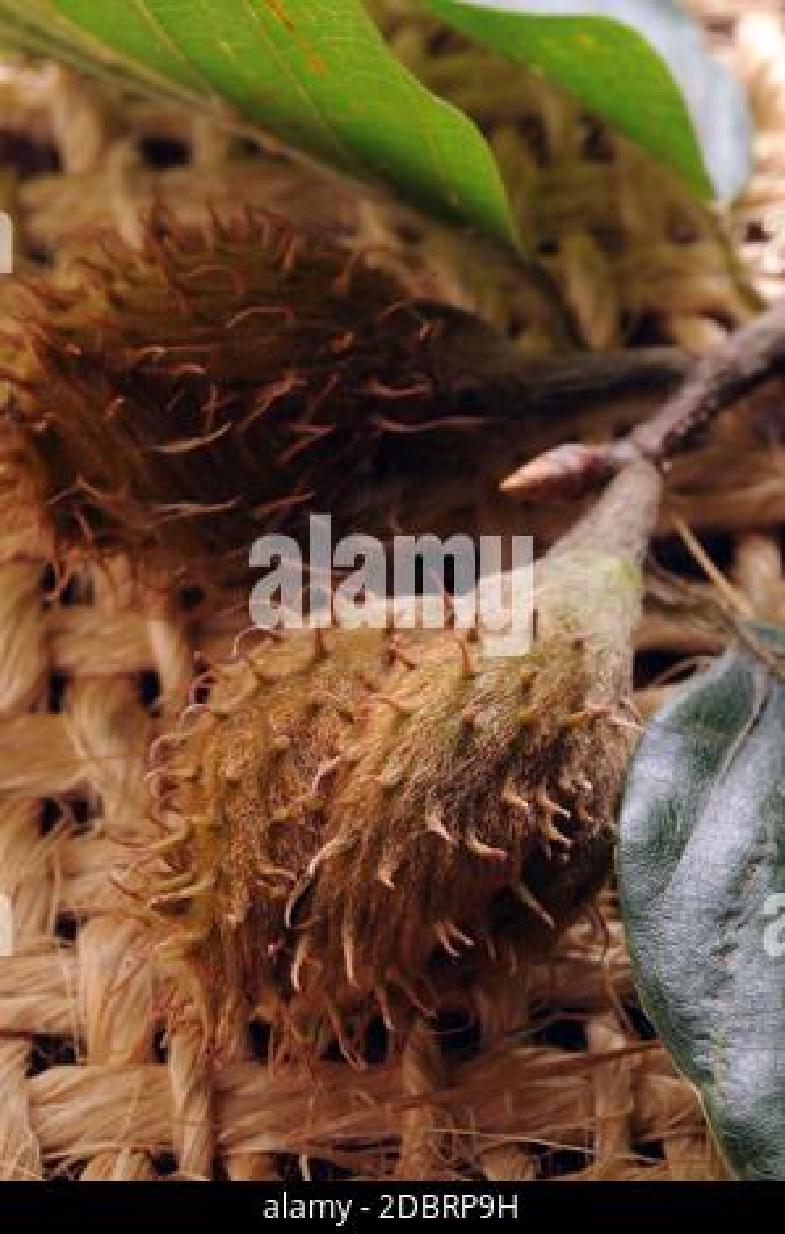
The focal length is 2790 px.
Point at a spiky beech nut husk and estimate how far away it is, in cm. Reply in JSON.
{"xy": [400, 802], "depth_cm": 12.4}
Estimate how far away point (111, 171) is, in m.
0.165
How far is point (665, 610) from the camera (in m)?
0.148
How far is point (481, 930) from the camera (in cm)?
12.7
